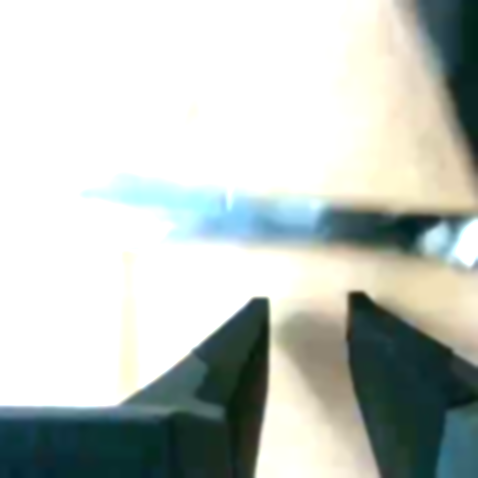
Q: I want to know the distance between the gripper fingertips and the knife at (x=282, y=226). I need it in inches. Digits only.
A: 1.0
